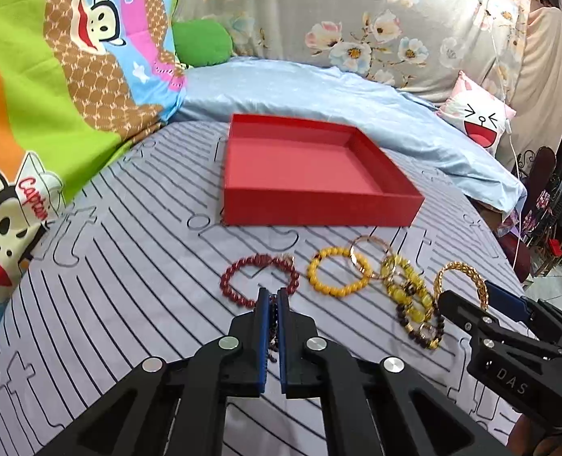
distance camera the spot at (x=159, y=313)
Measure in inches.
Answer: That's 7.0 inches.
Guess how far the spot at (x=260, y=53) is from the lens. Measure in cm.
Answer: 105.3 centimetres or so.
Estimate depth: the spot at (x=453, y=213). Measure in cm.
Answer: Looks like 36.0 centimetres.
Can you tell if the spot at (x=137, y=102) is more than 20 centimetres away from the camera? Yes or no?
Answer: Yes
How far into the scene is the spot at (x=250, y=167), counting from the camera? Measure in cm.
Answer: Its depth is about 35.7 centimetres.
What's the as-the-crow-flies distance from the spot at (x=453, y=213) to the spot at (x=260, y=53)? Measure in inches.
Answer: ~46.8 inches
